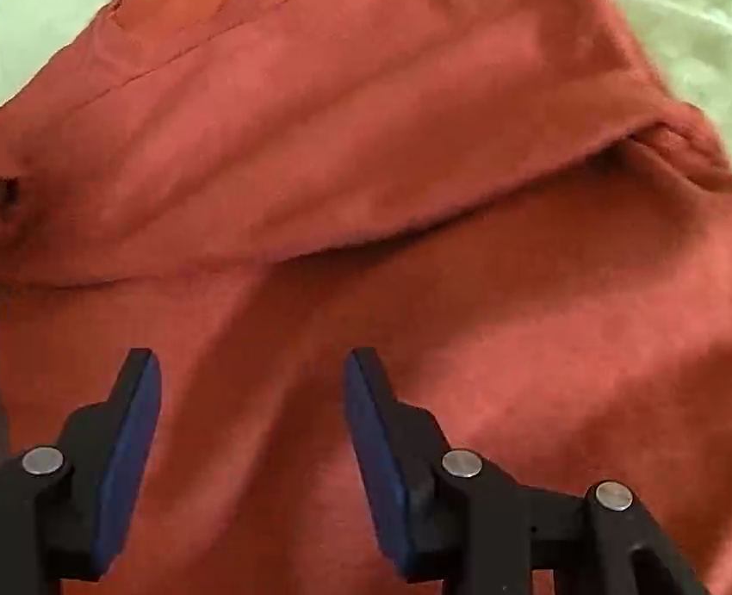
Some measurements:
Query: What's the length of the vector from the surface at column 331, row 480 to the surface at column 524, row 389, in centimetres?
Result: 6.1
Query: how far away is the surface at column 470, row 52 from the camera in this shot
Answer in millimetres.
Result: 186
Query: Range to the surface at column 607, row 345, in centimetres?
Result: 12.4
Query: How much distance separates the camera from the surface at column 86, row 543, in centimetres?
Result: 6.3
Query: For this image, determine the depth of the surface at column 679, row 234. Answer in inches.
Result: 4.8
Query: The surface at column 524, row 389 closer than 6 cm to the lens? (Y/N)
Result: N
